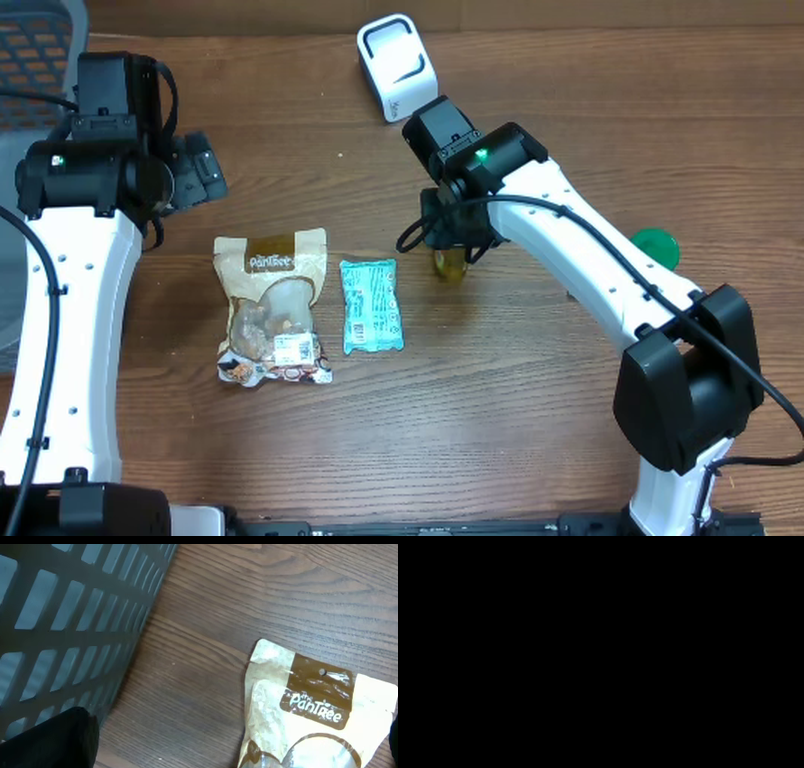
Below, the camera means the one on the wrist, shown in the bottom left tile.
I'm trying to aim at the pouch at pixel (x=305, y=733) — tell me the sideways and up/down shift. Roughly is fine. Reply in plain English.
Along its own axes, the gripper should go toward the pouch at pixel (x=305, y=733) by 3 inches to the right and 6 inches down.

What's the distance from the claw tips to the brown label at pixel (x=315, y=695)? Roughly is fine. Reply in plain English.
Distance from the claw tips to the brown label at pixel (x=315, y=695) is estimated at 9 inches.

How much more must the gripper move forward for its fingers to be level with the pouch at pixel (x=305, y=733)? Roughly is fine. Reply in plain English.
Counting only the direction the gripper points, the pouch at pixel (x=305, y=733) is ahead of the jaw tips by 6 inches.

